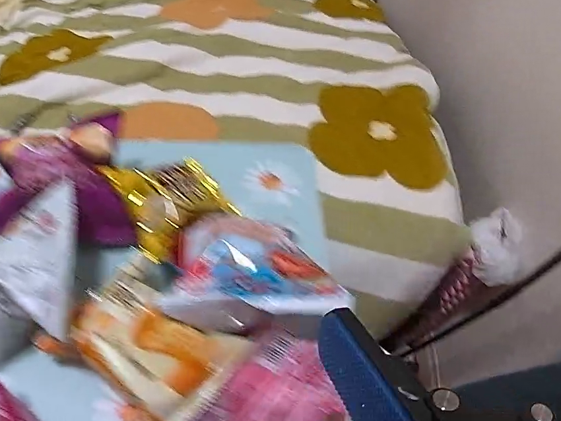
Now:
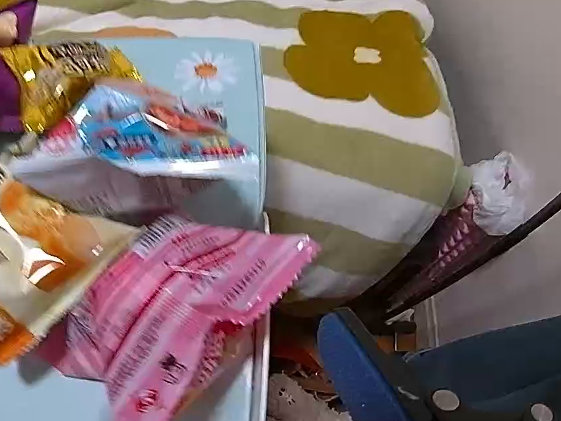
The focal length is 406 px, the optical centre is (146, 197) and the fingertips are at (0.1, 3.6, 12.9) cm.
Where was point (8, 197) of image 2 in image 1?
[145, 321]
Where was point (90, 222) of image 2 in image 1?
[215, 338]
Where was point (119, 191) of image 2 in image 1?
[242, 318]
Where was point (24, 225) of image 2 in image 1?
[159, 343]
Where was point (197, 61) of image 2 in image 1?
[260, 170]
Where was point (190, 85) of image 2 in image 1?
[260, 197]
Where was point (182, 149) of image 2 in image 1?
[298, 290]
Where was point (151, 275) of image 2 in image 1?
[280, 383]
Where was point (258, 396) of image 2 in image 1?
out of view
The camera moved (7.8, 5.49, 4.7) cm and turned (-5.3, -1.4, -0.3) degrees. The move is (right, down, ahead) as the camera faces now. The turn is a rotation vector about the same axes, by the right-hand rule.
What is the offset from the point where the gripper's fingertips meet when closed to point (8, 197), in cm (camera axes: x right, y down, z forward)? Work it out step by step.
Match in image 1: (145, 321)
Lens distortion: small
Without the rotation = (145, 321) rotated by (5.3, 1.4, 0.3) degrees = (154, 281)
Shift in x = 154 - 8 = 146 px
Pixels from centre = 154 - 146 = 8 px
Depth = (focal length * move right - pixels from centre * move ahead) / shift = (406 * 7.8 - 8 * 4.7) / 146 = (3166.8 - 37.6) / 146 = 3129.2 / 146 = 21.4 cm
Right of the camera: about -7.5 cm
Down from the camera: about 0.0 cm
From the fingertips = (right, down, depth) - fingertips = (-7.5, 0.0, 21.4) - (0.1, 3.6, 12.9) = (-7.6, -3.6, 8.5) cm
Would closing now pinch that exact spot? no
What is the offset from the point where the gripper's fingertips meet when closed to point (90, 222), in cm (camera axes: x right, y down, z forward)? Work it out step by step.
Match in image 1: (215, 338)
Lens distortion: small
Without the rotation = (215, 338) rotated by (5.3, 1.4, 0.3) degrees = (223, 298)
Shift in x = 223 - 90 = 133 px
Pixels from centre = 223 - 146 = 77 px
Depth = (focal length * move right - pixels from centre * move ahead) / shift = (406 * 7.8 - 77 * 4.7) / 133 = (3166.8 - 361.9) / 133 = 2804.9 / 133 = 21.1 cm
Right of the camera = (x - centre x) * depth / focal length = (90 - 146) * 21.1 / 406 = -2.9 cm
Down from the camera = (y - centre y) * depth / focal length = (222 - 197) * 21.1 / 406 = 1.3 cm
From the fingertips = (right, down, depth) - fingertips = (-2.9, 1.3, 21.1) - (0.1, 3.6, 12.9) = (-3.0, -2.3, 8.2) cm
Would closing now pinch that exact spot? no
